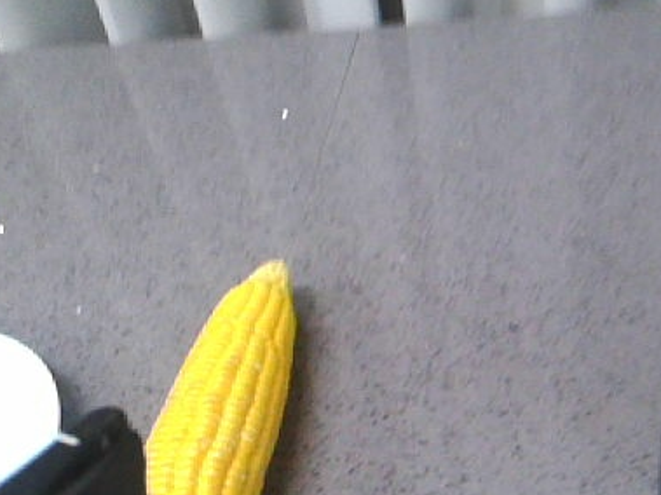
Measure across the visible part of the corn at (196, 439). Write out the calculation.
True span ≈ 4.5 cm
Endpoints: (155, 427), (269, 460)
Span in the image = √((269 − 155)² + (460 − 427)²) = 119 px
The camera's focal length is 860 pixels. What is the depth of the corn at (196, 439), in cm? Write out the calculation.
Depth = focal length × true span ÷ span in the image = 860 × 4.5 ÷ 119 = 32.5 cm
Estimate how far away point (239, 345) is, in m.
0.36
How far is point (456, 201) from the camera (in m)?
0.50
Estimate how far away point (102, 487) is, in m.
0.10
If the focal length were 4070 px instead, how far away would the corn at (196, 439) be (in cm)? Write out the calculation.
Depth = focal length × true span ÷ span in the image = 4070 × 4.5 ÷ 119 = 153.9 cm
